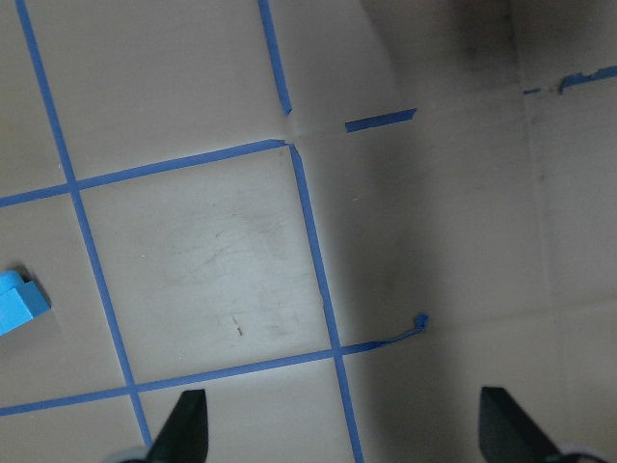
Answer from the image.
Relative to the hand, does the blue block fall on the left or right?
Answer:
To line up with the blue block, the gripper must shift left.
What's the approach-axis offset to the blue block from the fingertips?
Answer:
In the gripper's forward direction, the gap from the tips to the blue block measures 0.297 m.
